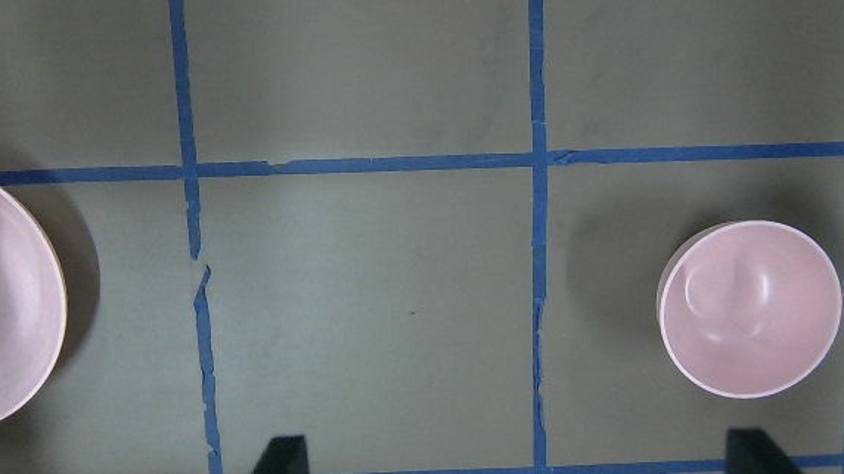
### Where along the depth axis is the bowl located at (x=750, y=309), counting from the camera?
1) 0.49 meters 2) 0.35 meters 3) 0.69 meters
1

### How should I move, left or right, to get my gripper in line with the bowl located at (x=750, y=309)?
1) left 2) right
2

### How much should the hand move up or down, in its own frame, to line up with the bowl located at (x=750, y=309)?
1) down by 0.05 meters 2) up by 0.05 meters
1

